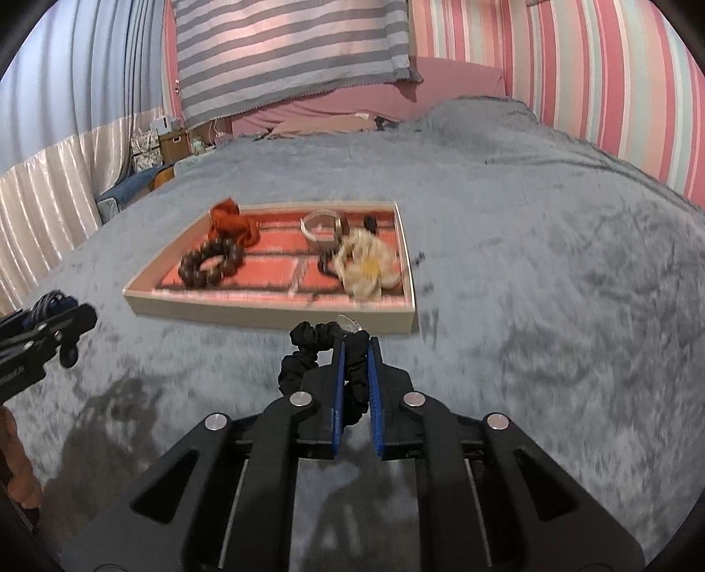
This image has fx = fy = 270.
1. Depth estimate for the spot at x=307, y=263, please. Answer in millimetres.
It's about 334 millimetres away.
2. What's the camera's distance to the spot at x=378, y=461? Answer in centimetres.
It's roughly 14.9 centimetres from the lens.
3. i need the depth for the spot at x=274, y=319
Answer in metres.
It's roughly 0.230 metres from the lens.
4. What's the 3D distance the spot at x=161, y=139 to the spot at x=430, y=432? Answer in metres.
Around 2.428 metres, point to point.
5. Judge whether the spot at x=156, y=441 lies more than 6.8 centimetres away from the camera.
yes
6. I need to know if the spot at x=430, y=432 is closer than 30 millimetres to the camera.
no
